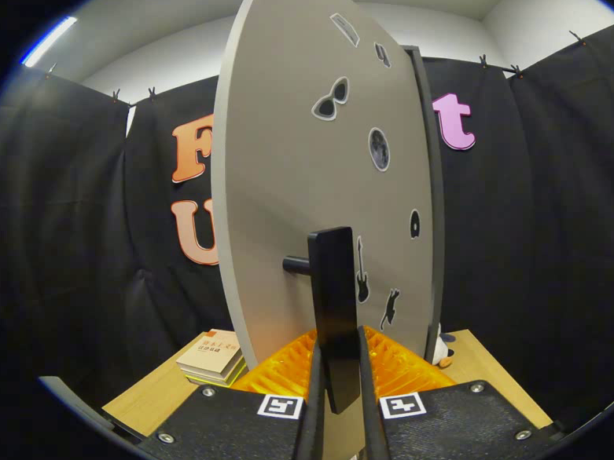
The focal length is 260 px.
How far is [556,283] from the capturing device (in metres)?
0.64

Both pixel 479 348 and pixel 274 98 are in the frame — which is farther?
pixel 479 348

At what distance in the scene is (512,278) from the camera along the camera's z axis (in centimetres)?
75.0

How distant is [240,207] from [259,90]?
7.7 centimetres

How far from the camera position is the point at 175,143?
2.988 feet

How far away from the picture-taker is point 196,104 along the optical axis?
35.40 inches

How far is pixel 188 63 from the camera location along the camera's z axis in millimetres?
939

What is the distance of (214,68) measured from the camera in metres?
0.91

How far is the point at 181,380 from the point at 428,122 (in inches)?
38.16

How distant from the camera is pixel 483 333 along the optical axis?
0.79 m

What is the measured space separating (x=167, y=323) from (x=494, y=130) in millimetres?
1625

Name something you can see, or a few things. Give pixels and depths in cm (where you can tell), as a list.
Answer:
- guitar (362,272)
- pale grey cabinet door (295,165)
- light wooden tabletop (146,404)
- flat black bar handle (334,305)
- shoe cabinet (435,188): 35.4 cm

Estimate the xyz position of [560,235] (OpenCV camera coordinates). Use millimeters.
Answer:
(960, 35, 623)

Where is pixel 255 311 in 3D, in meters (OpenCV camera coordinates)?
(-0.028, 0.048, 0.125)

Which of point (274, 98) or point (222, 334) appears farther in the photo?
point (222, 334)

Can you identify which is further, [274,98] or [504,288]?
[504,288]

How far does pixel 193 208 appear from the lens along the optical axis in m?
0.89

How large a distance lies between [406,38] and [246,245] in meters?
1.28
